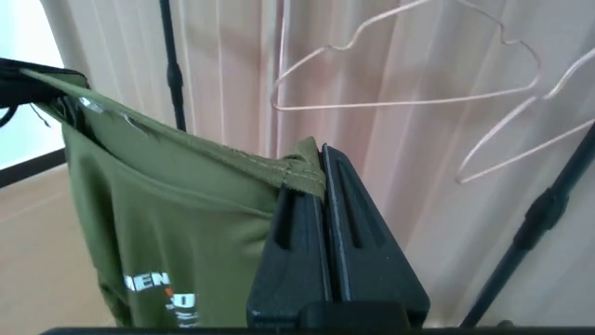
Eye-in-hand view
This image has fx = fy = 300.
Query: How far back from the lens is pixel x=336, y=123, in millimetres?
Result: The camera is separated from pixel x=336, y=123 by 767 mm.
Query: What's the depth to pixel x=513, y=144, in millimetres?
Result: Along the camera's viewing axis, pixel x=513, y=144 is 630 mm out.
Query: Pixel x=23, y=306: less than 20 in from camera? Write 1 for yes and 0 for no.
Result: 0
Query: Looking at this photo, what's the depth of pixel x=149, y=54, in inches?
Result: Seen from the camera, pixel x=149, y=54 lies at a depth of 37.6 in.
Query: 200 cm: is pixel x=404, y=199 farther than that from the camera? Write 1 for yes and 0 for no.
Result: 0
